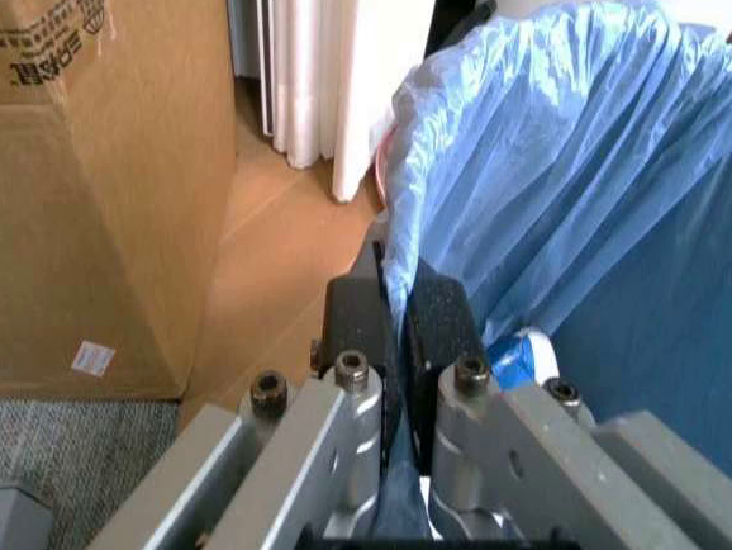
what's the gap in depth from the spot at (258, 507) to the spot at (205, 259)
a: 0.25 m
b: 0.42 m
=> b
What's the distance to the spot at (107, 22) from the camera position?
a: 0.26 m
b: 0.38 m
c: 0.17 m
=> a
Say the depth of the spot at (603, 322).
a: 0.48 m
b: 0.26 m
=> b
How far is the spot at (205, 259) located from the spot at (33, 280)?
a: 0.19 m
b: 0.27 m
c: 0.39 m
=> a
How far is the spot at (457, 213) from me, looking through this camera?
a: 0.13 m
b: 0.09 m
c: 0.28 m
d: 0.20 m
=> d
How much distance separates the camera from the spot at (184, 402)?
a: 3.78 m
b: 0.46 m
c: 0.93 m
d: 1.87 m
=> b
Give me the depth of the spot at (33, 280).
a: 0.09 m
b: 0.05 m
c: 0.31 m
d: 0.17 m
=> c
